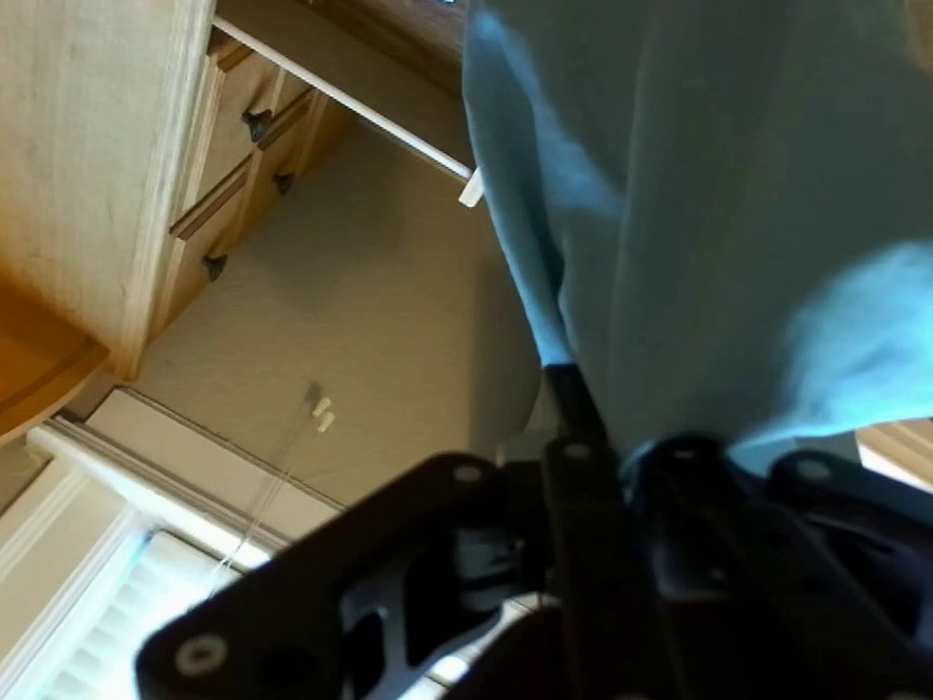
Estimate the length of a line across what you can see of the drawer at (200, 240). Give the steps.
Real span ~ 16.9 cm
Edge pixels: (160, 306), (250, 159)
Apparent span = sqrt((250 - 160)**2 + (306 - 159)**2) = 172 px
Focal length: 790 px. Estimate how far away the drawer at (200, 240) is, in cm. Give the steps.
Distance = focal length * real span / apparent span = 790 * 16.9 / 172 = 77.6 cm
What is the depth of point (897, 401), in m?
0.14
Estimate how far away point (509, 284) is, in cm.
118.5
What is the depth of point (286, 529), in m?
0.80
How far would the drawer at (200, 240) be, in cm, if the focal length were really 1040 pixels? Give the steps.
Distance = focal length * real span / apparent span = 1040 * 16.9 / 172 = 102.2 cm
